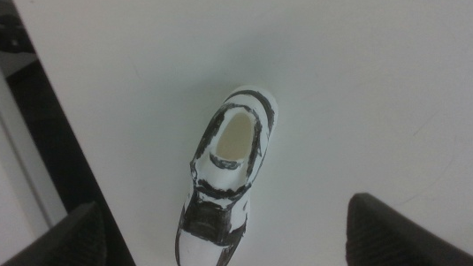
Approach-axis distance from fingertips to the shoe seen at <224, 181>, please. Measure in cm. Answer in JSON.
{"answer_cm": 13.7}
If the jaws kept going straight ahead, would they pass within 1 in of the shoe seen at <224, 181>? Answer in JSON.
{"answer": false}
